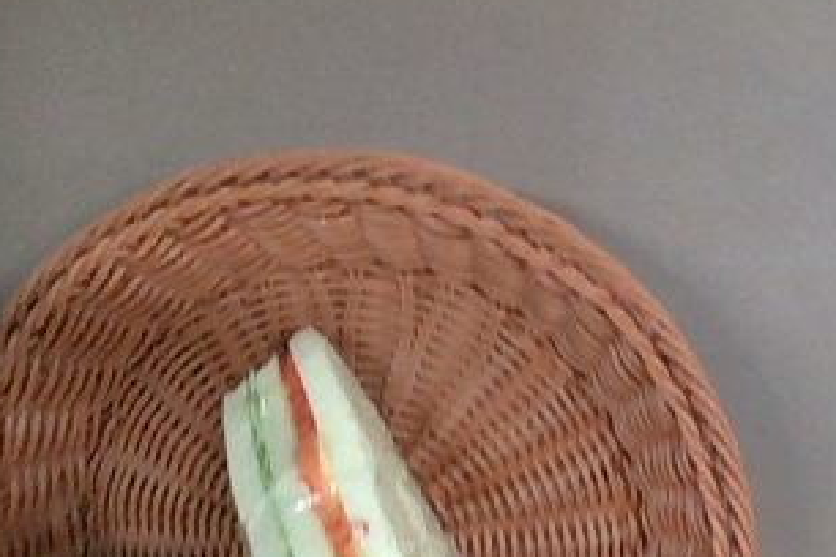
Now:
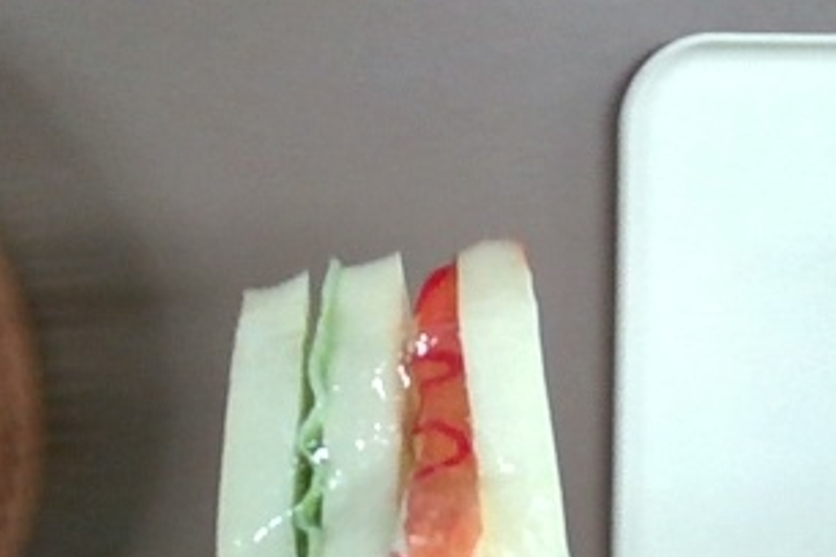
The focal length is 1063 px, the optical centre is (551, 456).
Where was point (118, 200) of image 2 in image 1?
[808, 485]
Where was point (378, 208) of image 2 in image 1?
out of view
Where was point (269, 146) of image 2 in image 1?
out of view
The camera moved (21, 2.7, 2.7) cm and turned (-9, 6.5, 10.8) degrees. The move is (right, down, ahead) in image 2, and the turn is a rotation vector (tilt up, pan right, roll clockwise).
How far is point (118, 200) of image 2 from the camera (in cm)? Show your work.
In image 1: (808, 485)
Lens distortion: small
Corrected for the turn = (808, 485) rotated by (9, -6.5, -10.8) degrees = (671, 282)
Disparity in x = 671 - 118 = 553 px
Pixels from centre = 671 - 551 = 120 px
Depth = (focal length × move right - pixels from centre × move ahead) / disparity = (1063 × 21 - 120 × 2.7) / 553 = (22323 - 324) / 553 = 21999 / 553 = 39.8 cm
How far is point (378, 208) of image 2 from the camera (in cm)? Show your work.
In image 1: out of view, so can't triangulate
Depth by eye ≈ 41.1 cm
